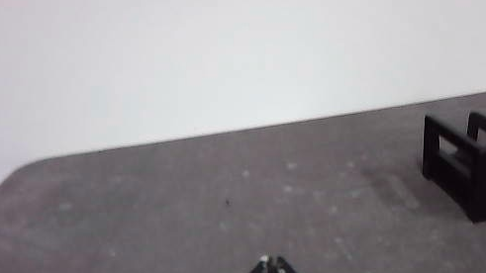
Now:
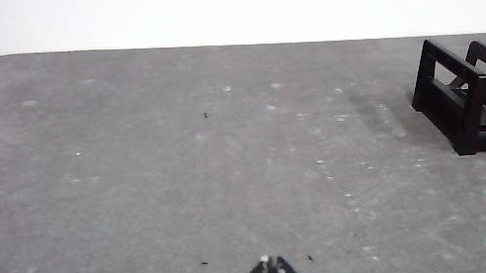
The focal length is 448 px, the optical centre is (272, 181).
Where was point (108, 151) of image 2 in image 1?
[140, 248]
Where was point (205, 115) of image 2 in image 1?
[227, 202]
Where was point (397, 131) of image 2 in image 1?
[410, 202]
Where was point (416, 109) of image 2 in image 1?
[427, 178]
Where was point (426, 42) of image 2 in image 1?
[426, 117]
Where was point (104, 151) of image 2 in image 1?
[136, 249]
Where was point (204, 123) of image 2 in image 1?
[226, 210]
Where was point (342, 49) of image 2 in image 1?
[351, 123]
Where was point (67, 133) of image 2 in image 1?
[102, 233]
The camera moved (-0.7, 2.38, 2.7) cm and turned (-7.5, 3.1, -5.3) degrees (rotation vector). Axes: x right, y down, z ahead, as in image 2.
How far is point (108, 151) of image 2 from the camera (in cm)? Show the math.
In image 1: (140, 248)
Lens distortion: small
Corrected for the turn = (140, 248) rotated by (7.5, -3.1, 5.3) degrees = (112, 176)
Parallax in y = 176 - 151 = 25 px
Pixels from centre = 176 - 181 = -5 px
Depth = (focal length * move down - pixels from centre * move ahead) / parallax = (448 * 2.38 - (-5) * 2.7) / 25 = (1066.24 - (-13.5)) / 25 = 1079.74 / 25 = 43.2 cm
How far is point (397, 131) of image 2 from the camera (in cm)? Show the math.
In image 1: (410, 202)
Lens distortion: small
Corrected for the turn = (410, 202) rotated by (7.5, -3.1, 5.3) degrees = (384, 155)
Parallax in y = 155 - 131 = 24 px
Pixels from centre = 155 - 181 = -26 px
Depth = (focal length * move down - pixels from centre * move ahead) / parallax = (448 * 2.38 - (-26) * 2.7) / 24 = (1066.24 - (-70.2)) / 24 = 1136.44 / 24 = 47.4 cm
